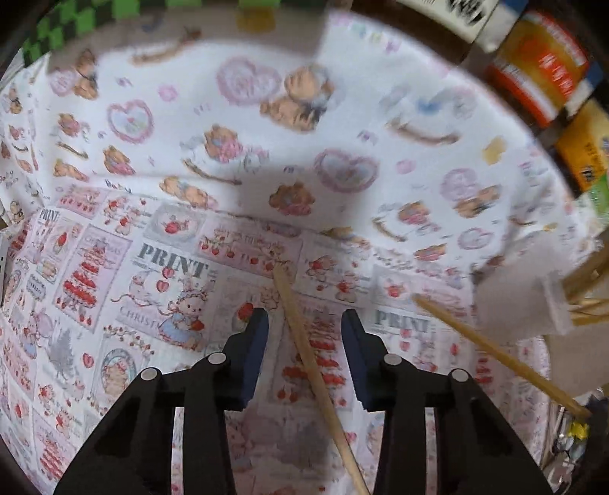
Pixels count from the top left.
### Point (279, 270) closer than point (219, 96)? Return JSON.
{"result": false}

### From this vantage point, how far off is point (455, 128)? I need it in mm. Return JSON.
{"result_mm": 85}

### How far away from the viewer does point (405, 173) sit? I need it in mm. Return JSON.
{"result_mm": 118}

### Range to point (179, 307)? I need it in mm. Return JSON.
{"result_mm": 126}

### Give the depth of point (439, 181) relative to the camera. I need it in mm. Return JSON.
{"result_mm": 117}

